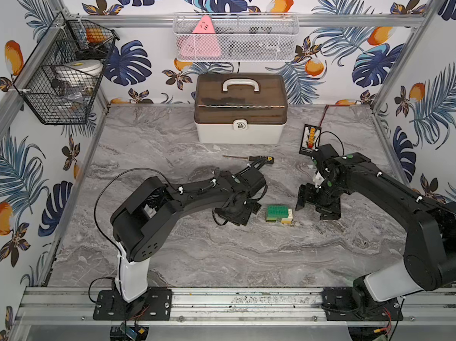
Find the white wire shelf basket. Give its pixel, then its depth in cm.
(238, 37), 95.4 cm
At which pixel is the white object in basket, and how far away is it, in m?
(85, 69), 0.816 m
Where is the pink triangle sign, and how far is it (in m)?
(203, 39), 0.946 m
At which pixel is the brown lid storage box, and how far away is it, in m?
(229, 108), 0.945 m
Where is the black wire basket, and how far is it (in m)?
(61, 83), 0.956 m
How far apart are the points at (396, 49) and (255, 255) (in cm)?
89.0
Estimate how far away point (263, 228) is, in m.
0.899
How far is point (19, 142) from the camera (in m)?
0.763
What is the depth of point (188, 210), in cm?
54.8
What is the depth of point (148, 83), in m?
1.181
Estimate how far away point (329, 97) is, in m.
1.235
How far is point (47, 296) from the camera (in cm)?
78.6
